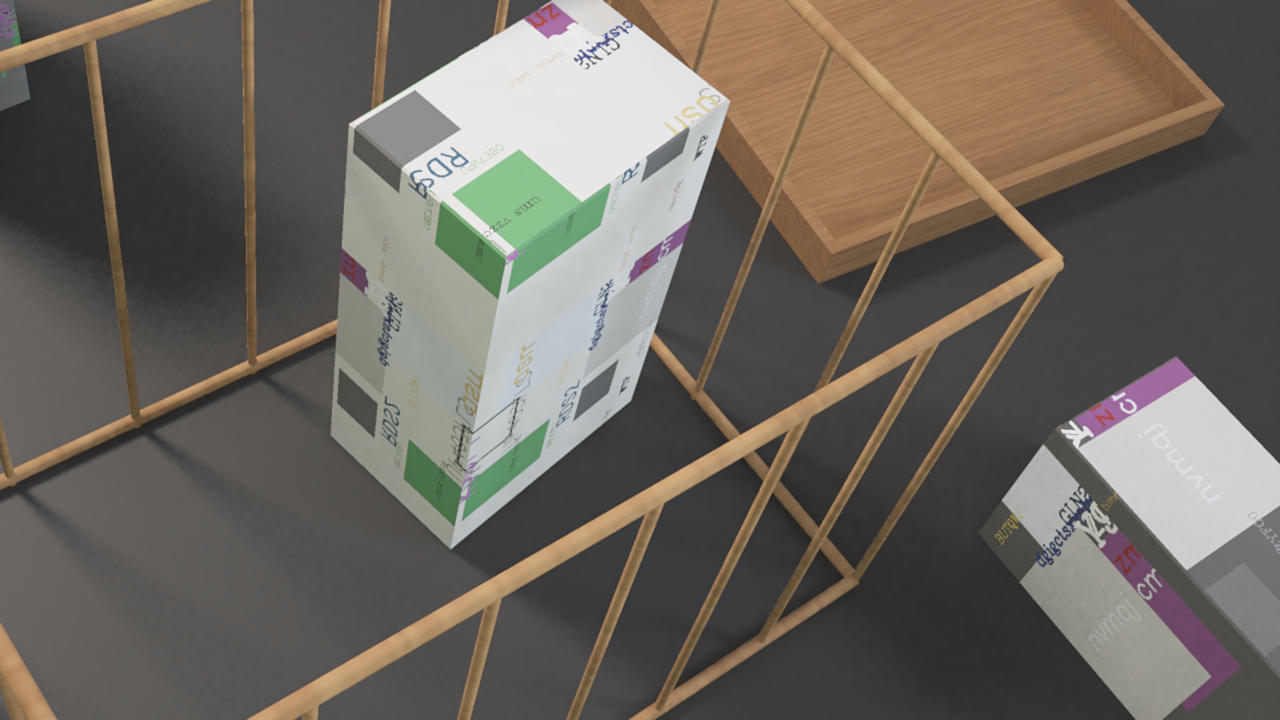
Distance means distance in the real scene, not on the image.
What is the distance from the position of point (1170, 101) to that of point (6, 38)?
1.669 feet

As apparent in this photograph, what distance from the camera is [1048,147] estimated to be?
726mm

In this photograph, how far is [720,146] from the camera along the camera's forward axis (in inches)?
27.12

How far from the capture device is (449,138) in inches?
17.62

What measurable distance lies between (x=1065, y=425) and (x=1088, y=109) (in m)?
0.25

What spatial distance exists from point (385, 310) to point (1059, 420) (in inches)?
11.37

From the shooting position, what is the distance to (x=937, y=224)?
0.68m

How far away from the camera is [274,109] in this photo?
65.8 cm

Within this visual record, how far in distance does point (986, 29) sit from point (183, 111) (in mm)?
369

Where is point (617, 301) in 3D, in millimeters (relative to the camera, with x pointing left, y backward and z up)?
(7, -520, 19)

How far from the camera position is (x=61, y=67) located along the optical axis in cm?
65.0

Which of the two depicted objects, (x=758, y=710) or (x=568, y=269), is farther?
(x=758, y=710)

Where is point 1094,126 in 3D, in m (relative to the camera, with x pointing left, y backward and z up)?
(-0.207, -0.739, 0.107)

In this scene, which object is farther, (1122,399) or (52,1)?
(52,1)

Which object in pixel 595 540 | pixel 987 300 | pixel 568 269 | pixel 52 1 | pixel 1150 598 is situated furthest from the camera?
pixel 52 1

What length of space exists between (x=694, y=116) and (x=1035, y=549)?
216 mm

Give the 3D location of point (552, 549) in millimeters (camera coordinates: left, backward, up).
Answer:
(19, -351, -41)

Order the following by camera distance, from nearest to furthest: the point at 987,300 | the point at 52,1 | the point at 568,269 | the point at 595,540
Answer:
the point at 595,540
the point at 987,300
the point at 568,269
the point at 52,1

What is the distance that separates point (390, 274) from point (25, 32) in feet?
0.90

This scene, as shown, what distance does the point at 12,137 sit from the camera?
2.051 ft

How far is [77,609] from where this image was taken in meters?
0.52

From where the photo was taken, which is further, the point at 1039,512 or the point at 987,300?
the point at 1039,512

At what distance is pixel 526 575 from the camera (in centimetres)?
34.7
